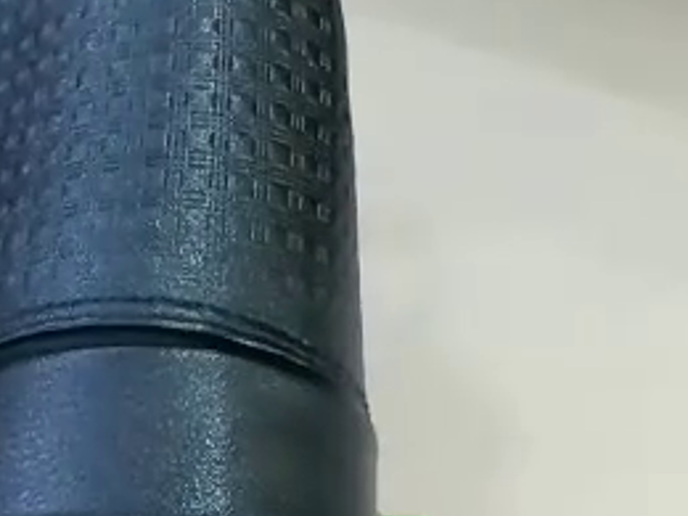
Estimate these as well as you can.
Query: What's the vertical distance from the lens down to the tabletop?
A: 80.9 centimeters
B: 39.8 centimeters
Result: B: 39.8 centimeters
